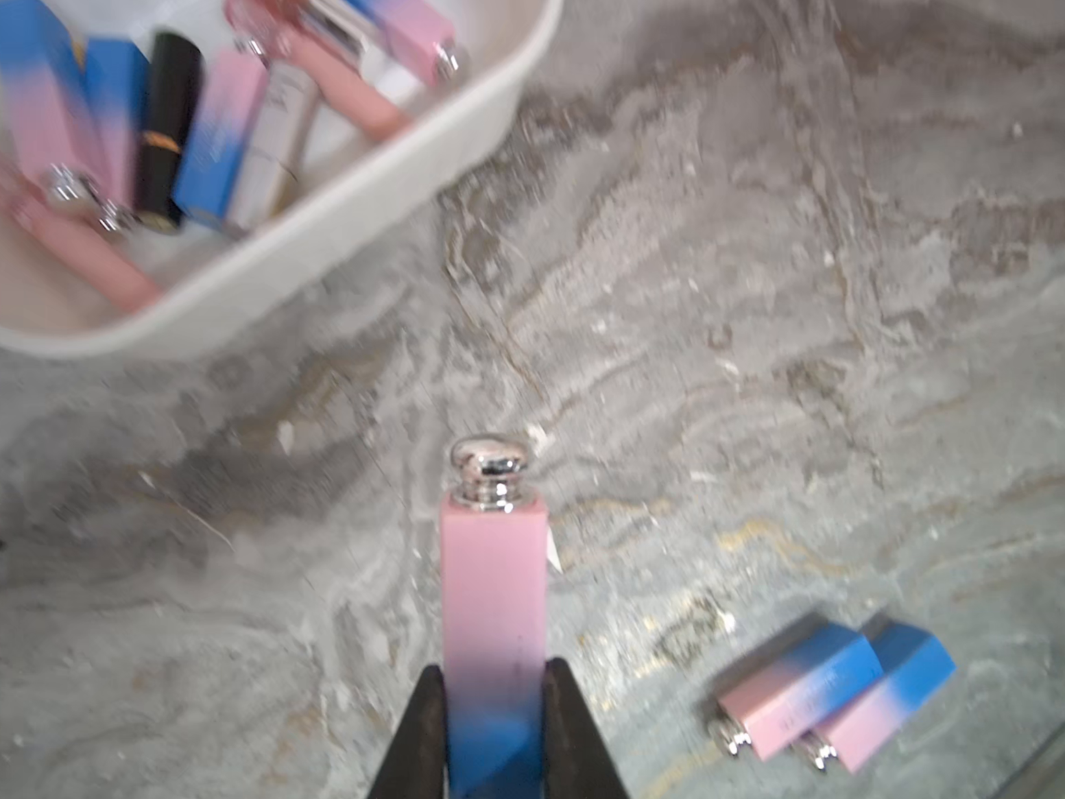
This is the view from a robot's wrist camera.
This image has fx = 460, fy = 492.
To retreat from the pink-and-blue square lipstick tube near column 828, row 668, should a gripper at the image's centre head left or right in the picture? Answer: Left.
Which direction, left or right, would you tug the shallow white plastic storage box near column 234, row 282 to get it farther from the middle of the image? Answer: Left.
